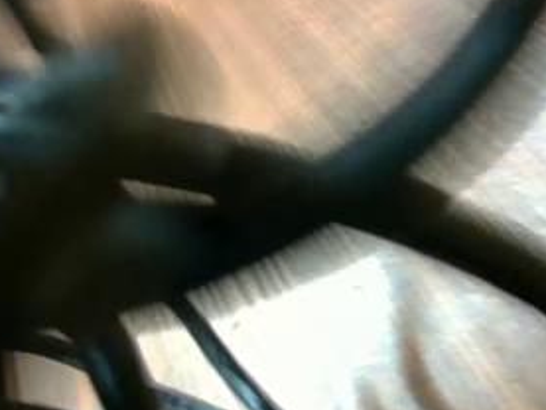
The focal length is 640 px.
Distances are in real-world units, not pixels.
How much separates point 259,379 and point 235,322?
0.077 ft

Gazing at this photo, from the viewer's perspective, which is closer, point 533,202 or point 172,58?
point 533,202

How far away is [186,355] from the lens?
235mm

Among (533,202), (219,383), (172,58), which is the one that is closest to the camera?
(533,202)

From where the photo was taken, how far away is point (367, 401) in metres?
0.17

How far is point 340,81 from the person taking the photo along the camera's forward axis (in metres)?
0.20

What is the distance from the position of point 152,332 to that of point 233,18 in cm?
13.0

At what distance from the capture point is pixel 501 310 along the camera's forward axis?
143mm

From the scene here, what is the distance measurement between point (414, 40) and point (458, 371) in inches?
3.58

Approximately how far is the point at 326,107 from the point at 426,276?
69 millimetres

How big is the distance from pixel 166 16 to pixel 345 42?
133mm

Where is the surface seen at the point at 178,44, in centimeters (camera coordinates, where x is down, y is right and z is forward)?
(-7.2, -4.3, 29.3)

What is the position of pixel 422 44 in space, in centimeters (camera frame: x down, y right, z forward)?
(-4.4, 4.1, 17.9)

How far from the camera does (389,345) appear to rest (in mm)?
165

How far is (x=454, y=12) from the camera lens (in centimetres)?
17.3

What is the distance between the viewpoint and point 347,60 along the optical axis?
0.662 feet

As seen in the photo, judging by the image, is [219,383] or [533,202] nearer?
[533,202]

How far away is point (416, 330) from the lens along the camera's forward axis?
6.27 inches

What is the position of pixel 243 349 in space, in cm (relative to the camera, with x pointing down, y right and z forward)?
(4.8, -1.0, 21.0)

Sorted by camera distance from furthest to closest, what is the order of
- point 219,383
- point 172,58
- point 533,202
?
point 172,58, point 219,383, point 533,202

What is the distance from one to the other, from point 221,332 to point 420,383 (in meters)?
0.09

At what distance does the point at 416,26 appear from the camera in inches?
7.19
